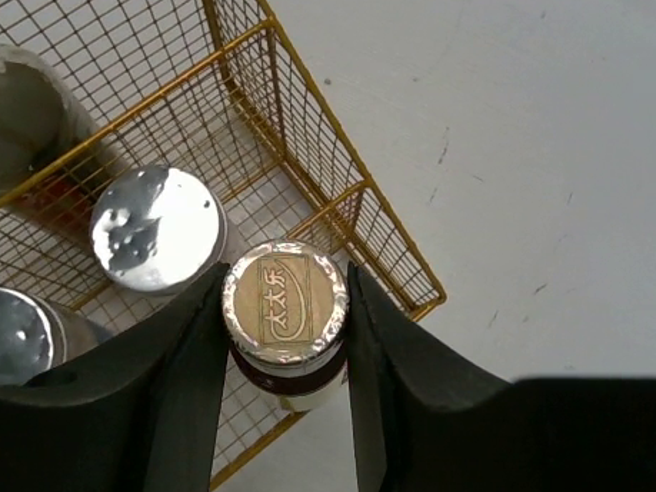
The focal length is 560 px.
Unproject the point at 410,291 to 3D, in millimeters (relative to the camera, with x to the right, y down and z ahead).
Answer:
(60, 32, 412)

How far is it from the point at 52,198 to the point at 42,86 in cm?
5.3

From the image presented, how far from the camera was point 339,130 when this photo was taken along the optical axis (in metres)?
0.269

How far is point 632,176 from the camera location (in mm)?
453

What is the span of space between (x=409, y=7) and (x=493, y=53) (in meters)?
0.083

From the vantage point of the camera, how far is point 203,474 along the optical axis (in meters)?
0.112

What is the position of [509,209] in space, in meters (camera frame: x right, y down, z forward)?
(0.142, -0.029, 0.443)

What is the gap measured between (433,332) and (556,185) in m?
0.156

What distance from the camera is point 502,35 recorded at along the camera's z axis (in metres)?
0.475

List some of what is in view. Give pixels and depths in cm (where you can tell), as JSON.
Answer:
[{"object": "amber bottle", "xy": [285, 301], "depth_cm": 12.0}, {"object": "basket", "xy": [239, 47]}]

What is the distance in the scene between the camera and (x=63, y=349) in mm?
238

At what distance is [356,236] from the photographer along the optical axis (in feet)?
1.288

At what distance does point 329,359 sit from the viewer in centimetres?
12.9

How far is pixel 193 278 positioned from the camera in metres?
0.242

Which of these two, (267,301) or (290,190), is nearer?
(267,301)

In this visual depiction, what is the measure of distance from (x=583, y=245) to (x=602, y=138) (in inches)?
3.70

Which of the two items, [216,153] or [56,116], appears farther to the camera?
[216,153]

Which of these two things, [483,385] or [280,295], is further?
[280,295]
